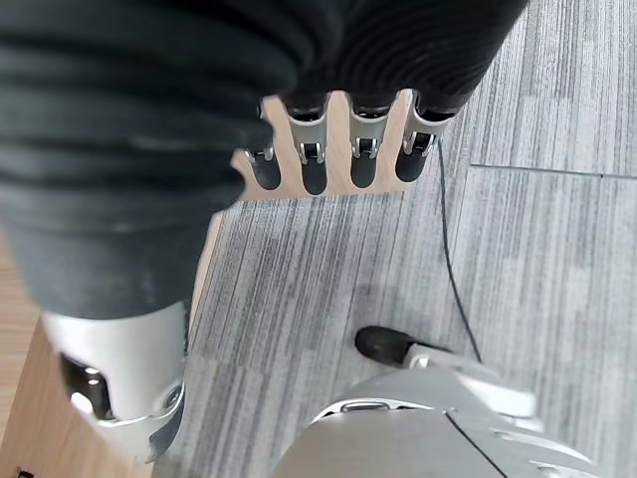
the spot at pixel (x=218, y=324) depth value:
0.677 m
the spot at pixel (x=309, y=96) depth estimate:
0.095 m
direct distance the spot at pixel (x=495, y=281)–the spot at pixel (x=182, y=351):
0.615 m
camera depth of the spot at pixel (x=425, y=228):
0.616 m
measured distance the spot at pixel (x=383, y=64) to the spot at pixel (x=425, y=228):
0.587 m
